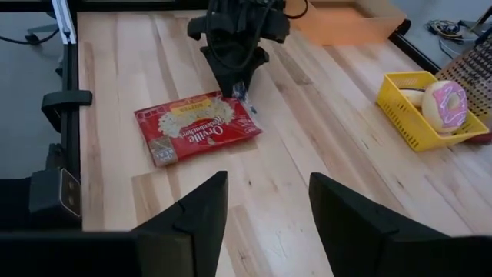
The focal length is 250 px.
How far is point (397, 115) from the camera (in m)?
0.441
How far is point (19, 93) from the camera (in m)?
0.373
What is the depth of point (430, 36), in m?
2.890
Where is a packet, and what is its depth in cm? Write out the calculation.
Pixel: (198, 126)
Opposite edges: (145, 140), (243, 108)
Apparent span = √((243 - 145)² + (140 - 108)²) = 103 px
Actual span ≈ 15.3 cm
Depth = focal length · actual span / apparent span = 250 · 15.3 / 103 = 37.1 cm
